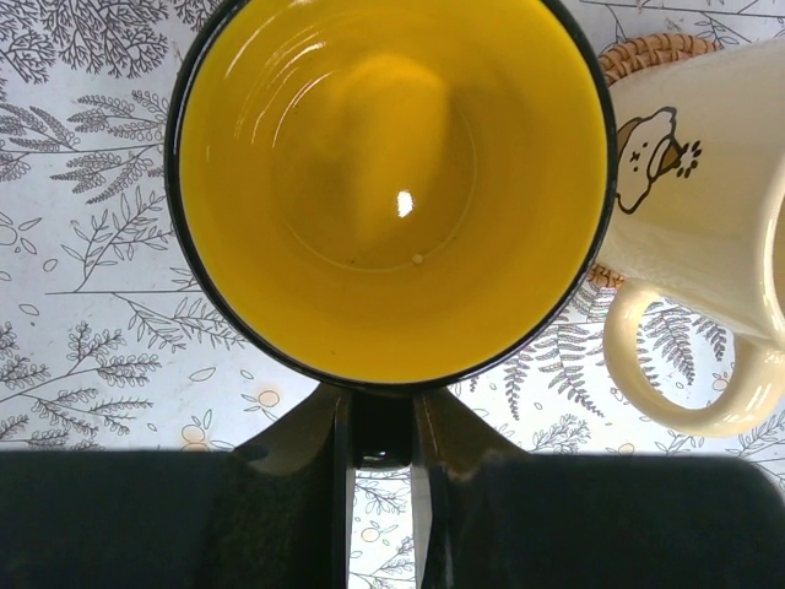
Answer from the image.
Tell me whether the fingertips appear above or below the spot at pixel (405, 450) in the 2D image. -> above
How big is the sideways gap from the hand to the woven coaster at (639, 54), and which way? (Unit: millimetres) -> 94 millimeters right
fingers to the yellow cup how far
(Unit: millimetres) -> 62 millimeters
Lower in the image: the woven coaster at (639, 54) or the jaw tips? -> the jaw tips
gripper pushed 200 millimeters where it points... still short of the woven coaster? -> no
